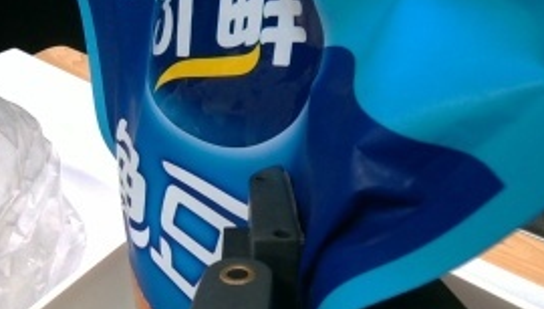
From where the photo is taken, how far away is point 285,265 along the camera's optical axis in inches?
3.09

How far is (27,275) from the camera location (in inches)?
9.44

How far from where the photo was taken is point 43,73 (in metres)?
0.542

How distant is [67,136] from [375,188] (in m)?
0.433

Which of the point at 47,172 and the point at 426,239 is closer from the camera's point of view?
the point at 426,239

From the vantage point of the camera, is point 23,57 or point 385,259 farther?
point 23,57

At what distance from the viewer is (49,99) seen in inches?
19.33

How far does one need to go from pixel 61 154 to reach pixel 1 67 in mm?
241

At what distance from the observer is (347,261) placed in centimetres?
6.9

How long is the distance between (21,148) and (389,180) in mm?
241

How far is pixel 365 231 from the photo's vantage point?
2.68 inches

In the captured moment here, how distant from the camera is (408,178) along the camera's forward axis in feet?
0.207

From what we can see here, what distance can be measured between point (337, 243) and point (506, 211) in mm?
27

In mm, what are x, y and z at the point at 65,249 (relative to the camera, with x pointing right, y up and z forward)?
(-138, -63, 283)

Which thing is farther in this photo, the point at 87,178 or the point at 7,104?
the point at 87,178

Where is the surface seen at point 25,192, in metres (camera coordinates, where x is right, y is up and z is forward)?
(-0.142, -0.022, 0.245)

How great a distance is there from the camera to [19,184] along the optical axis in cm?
24.0

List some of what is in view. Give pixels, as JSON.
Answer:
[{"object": "pouch", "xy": [230, 81]}]
